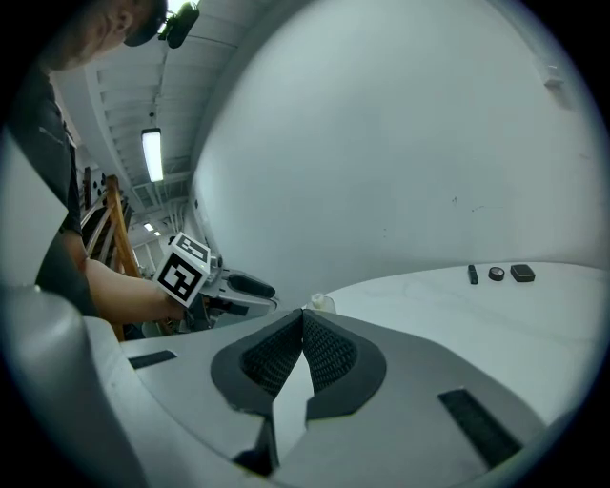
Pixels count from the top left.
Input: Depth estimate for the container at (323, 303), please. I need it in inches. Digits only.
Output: 11.9
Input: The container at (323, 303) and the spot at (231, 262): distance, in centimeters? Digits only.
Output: 186.4
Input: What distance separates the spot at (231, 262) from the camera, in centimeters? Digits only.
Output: 183.0
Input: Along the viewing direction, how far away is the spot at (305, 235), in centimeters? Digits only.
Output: 75.6
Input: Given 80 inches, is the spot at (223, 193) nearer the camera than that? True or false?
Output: true
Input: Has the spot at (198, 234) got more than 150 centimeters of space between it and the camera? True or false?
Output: true
